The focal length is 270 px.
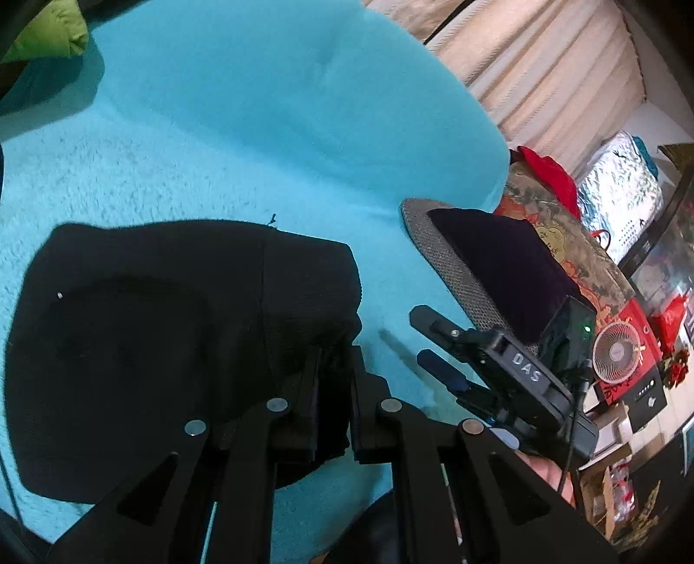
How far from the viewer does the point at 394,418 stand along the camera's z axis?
0.237 feet

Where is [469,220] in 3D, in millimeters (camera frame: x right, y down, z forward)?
(338, -162, 599)

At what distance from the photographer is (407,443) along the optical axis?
0.061 meters

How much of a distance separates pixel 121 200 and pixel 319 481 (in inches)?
12.86

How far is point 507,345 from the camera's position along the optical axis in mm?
126

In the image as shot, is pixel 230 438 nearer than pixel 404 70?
Yes

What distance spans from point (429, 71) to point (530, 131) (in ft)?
2.572

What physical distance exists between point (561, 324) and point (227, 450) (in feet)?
0.721

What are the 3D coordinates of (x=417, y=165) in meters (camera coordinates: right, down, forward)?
(0.219, -0.317, 0.638)

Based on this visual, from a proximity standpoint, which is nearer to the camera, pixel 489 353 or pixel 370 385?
pixel 370 385

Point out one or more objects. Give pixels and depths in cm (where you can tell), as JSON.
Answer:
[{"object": "turquoise blanket", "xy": [269, 122], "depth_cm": 45.8}, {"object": "black pants", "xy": [143, 343]}]

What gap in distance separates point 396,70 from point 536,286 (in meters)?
0.580

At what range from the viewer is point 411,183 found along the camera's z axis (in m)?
0.667

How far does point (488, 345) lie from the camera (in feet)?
0.417

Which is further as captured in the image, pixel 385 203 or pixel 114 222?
pixel 385 203

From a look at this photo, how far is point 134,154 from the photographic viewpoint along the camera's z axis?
277 millimetres

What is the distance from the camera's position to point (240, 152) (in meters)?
0.465

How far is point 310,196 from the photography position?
50.8cm
